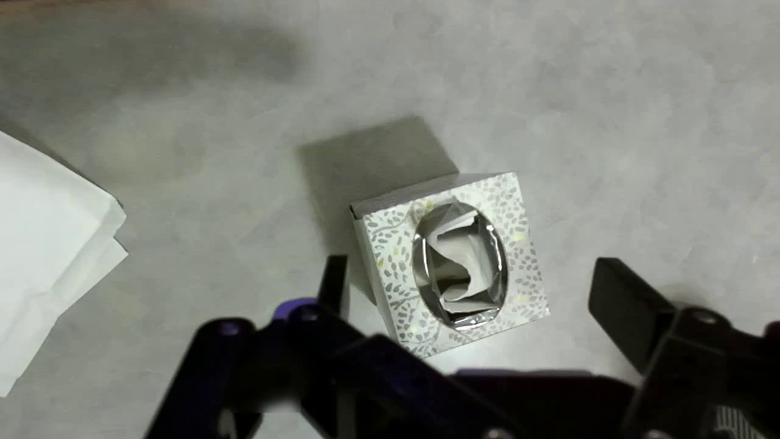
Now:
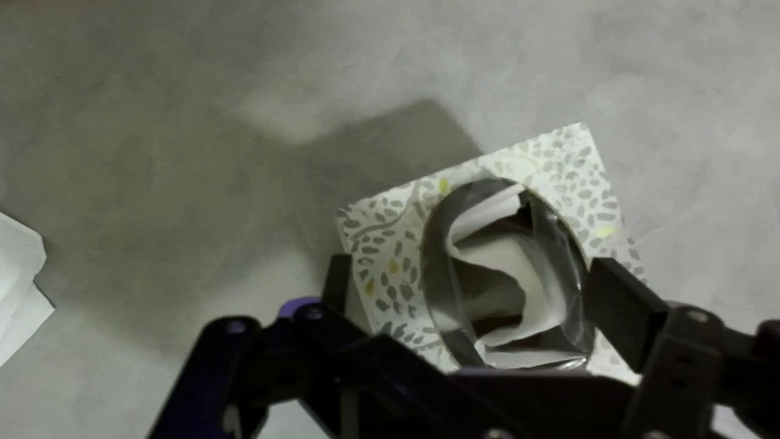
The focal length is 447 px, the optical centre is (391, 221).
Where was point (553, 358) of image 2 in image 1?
[481, 307]
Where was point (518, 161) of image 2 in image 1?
[474, 193]
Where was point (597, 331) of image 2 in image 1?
[506, 293]
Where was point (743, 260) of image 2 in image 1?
[615, 245]
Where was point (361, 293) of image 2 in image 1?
[376, 265]
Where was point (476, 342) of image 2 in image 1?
[440, 298]
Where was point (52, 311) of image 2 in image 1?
[126, 255]
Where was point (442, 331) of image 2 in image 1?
[420, 288]
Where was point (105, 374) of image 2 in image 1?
[165, 301]
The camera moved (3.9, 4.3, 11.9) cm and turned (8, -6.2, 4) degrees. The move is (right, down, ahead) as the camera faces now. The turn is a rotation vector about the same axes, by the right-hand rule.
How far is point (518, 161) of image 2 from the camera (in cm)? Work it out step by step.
Match in image 1: (474, 193)
Lens distortion: small
With the camera's turn undone = (474, 193) rotated by (-8, 6.2, -4) degrees = (525, 248)
Shift in y = 248 − 161 = 87 px
Pixels from centre = 248 − 221 = 27 px
Depth = (focal length × move down − pixels from centre × move ahead) / shift = (447 × 4.3 − 27 × 11.9) / 87 = (1922.1 − 321.3) / 87 = 1600.8 / 87 = 18.4 cm
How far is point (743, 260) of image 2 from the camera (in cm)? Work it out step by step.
Match in image 1: (615, 245)
Lens distortion: small
With the camera's turn undone = (615, 245) rotated by (-8, 6.2, -4) degrees = (687, 293)
Shift in x = 687 − 743 = -56 px
Pixels from centre = 687 − 391 = 296 px
Depth = (focal length × move right − pixels from centre × move ahead) / shift = (447 × 3.9 − 296 × 11.9) / (-56) = (1743.3 − 3522.4) / (-56) = -1779.1 / (-56) = 31.8 cm
